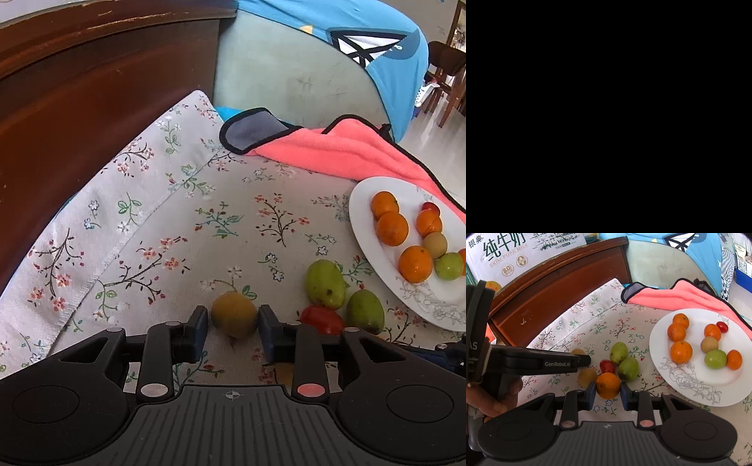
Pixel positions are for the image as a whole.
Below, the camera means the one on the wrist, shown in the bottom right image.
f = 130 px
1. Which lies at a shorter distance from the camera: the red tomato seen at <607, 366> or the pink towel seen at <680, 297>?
The red tomato.
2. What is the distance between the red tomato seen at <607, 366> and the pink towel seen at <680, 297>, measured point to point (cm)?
22.6 cm.
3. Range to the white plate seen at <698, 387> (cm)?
13.5 cm.
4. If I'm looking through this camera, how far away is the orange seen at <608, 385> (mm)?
129 mm.
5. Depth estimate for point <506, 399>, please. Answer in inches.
4.4 in.
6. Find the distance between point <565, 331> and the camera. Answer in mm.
319 mm.
